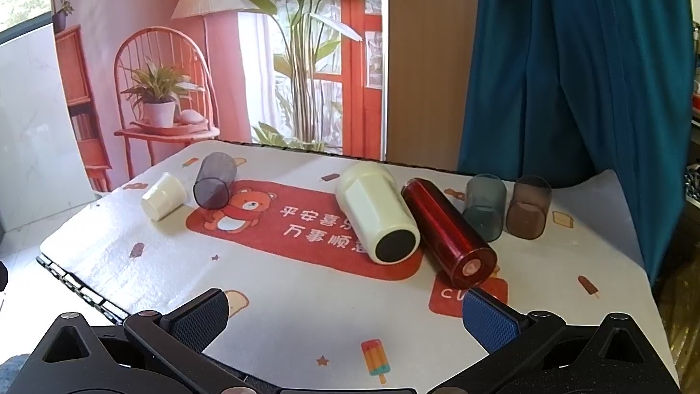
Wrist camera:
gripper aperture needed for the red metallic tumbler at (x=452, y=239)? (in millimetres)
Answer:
I'd estimate 57 mm.
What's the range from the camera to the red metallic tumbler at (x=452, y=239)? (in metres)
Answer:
That's 0.421 m.
